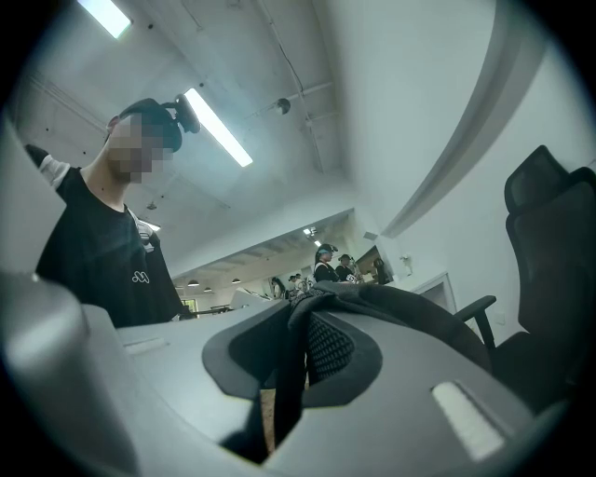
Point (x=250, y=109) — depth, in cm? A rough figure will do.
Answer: I'd estimate 128 cm.
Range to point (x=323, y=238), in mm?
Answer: The camera is 3913 mm from point (x=323, y=238).
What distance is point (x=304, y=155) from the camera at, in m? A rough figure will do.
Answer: Close to 2.19 m.
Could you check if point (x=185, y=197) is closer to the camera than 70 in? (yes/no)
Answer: no
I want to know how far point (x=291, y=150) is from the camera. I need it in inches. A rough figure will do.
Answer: Its depth is about 80 in.
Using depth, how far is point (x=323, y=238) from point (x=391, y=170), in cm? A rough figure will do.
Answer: About 290 cm apart.
